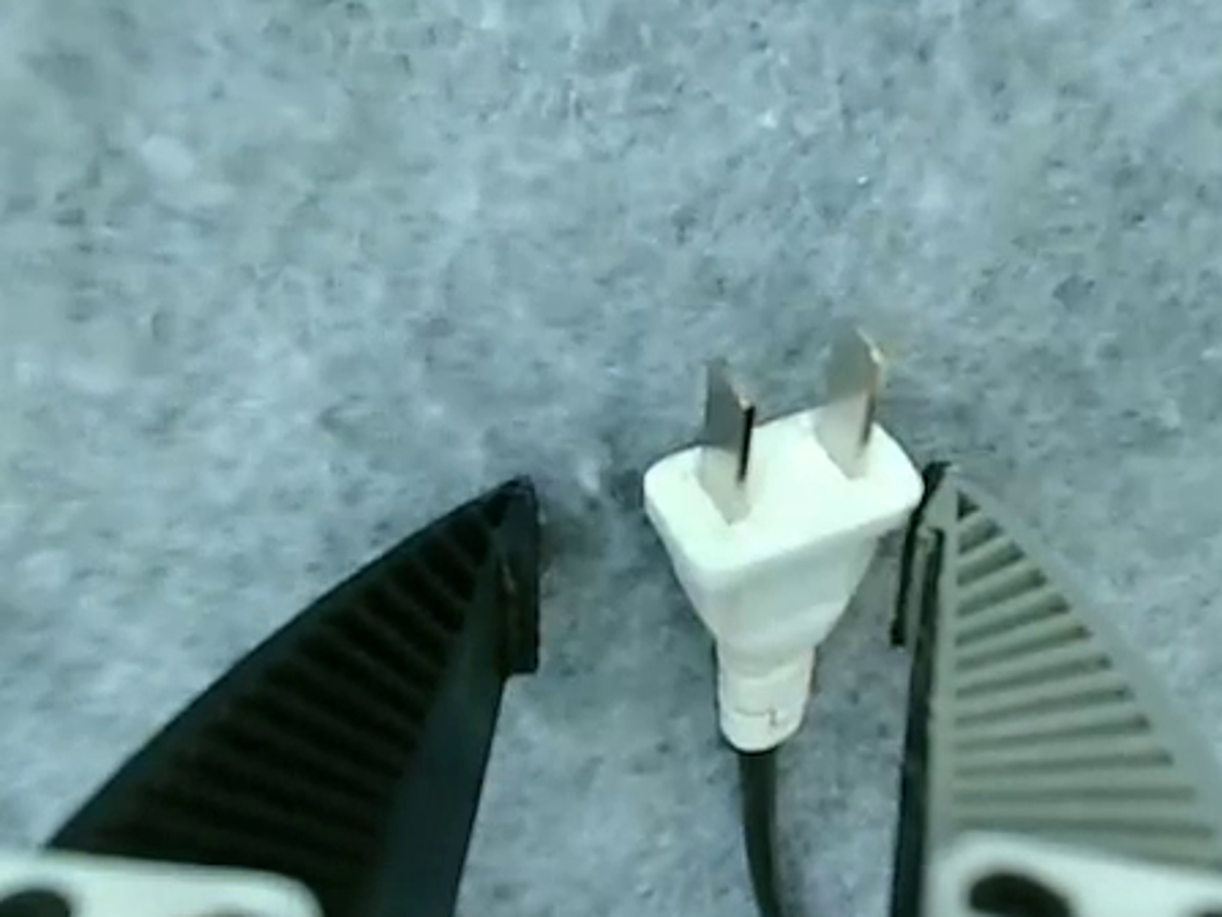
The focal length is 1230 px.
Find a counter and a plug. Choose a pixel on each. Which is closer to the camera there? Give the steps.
Counter: at (274, 96), depth ~ 9.1 cm
Plug: at (778, 519), depth ~ 11.2 cm
Compare the depths: 9.1 < 11.2
Answer: counter
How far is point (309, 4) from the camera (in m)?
0.088
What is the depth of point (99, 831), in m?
0.081
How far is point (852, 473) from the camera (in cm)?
11.5
